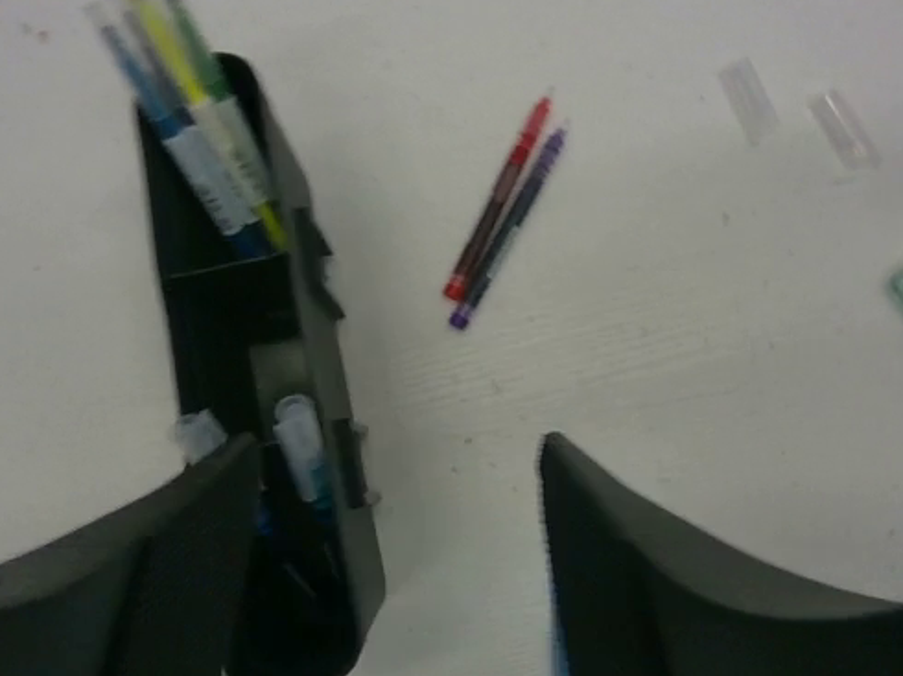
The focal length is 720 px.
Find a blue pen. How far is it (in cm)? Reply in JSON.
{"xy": [181, 137], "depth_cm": 28.3}
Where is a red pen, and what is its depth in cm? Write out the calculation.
Pixel: (480, 240)
Edges: (451, 299), (546, 96)
Apparent size = sqrt((546 - 451)^2 + (299 - 96)^2) = 224 px
Physical size ≈ 11.9 cm
Distance from the camera = focal length * physical size / apparent size = 720 * 11.9 / 224 = 38.2 cm
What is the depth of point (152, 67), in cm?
26.6
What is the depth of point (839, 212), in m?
0.36
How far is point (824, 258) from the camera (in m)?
0.35
